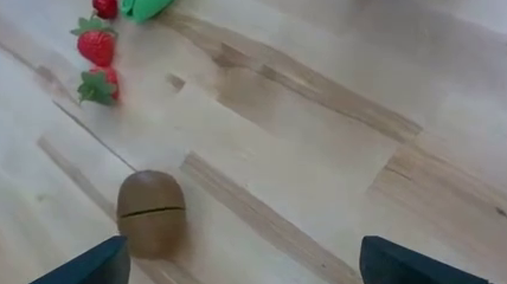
<question>left or right to line up w/ the strawberry seen at <98, 88>?</question>
<answer>That's left.</answer>
<question>How much does the wrist need to advance for the fingertips to be even with the strawberry seen at <98, 88>? No need to be exact.</question>
<answer>It's 24 centimeters.</answer>
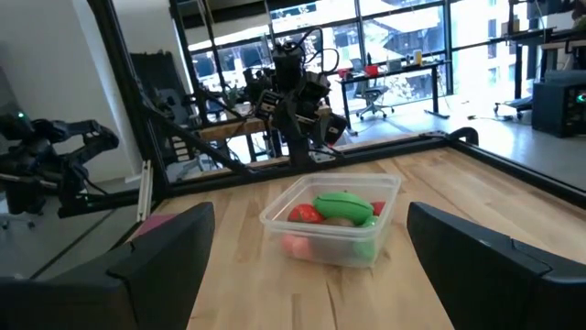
<question>left or right to line up w/ the green produce seen at <336, 204>?</question>
<answer>That's right.</answer>
<question>How much does the wrist need to advance for the fingertips to be even with the green produce seen at <336, 204>? No need to be exact.</question>
<answer>It's 29 centimeters.</answer>
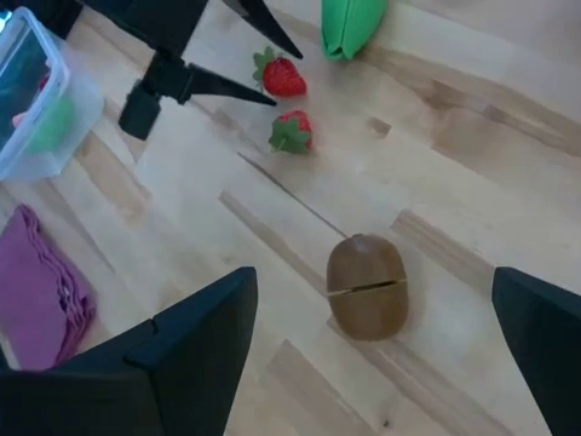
<question>left or right to line up w/ the red toy strawberry seen at <276, 76>?</question>
<answer>That's left.</answer>
<question>How much does the wrist need to advance for the fingertips to be even with the red toy strawberry seen at <276, 76>? No need to be exact.</question>
<answer>It's 24 centimeters.</answer>
